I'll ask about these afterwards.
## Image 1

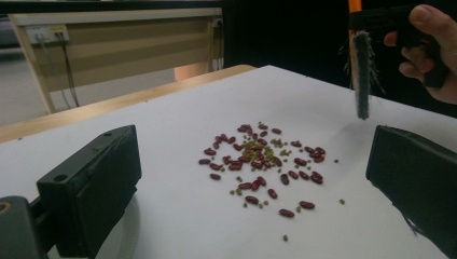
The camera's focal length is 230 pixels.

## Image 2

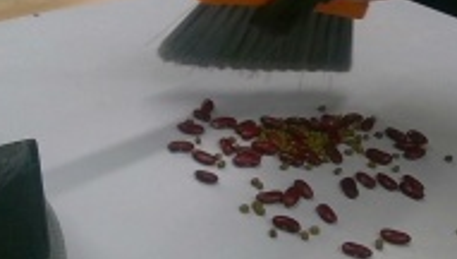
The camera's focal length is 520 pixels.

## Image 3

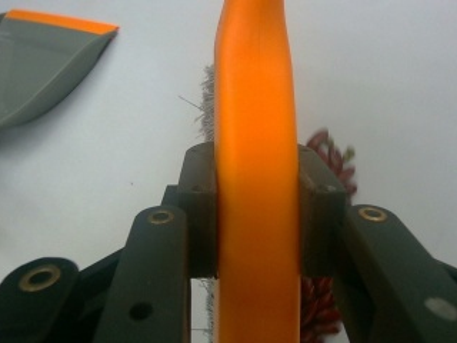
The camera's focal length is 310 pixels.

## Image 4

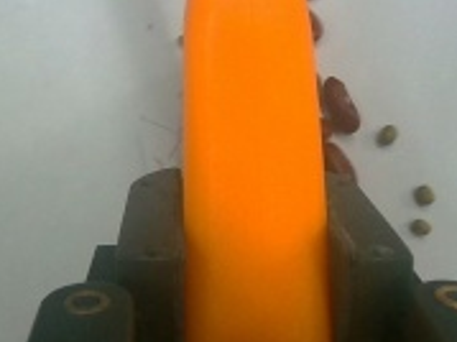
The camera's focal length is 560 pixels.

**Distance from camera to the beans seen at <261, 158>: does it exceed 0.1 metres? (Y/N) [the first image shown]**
Y

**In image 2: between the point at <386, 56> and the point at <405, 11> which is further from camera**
The point at <405, 11>

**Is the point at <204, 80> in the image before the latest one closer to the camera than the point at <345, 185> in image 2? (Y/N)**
Y

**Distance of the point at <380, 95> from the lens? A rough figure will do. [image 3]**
Roughly 0.19 metres

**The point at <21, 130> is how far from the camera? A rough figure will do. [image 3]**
Roughly 0.29 metres

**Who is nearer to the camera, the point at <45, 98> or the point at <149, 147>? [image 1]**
The point at <149, 147>

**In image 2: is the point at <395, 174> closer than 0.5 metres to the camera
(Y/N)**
Y

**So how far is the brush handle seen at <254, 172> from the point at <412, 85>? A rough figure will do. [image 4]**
Roughly 0.10 metres

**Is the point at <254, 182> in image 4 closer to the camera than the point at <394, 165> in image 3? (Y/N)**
Y

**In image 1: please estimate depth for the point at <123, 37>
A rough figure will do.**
Roughly 1.43 metres

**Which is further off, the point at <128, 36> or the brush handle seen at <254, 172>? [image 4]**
The point at <128, 36>

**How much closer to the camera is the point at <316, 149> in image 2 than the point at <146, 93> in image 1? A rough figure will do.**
0.20 metres

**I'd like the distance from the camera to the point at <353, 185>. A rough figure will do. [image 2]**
Roughly 0.31 metres

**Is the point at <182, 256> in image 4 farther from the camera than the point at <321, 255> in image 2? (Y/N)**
N

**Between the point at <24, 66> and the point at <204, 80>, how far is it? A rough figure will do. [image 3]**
Roughly 0.21 metres

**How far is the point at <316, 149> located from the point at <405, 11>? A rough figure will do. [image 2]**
Roughly 0.34 metres

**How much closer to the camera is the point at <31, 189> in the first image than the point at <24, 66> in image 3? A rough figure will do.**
0.06 metres

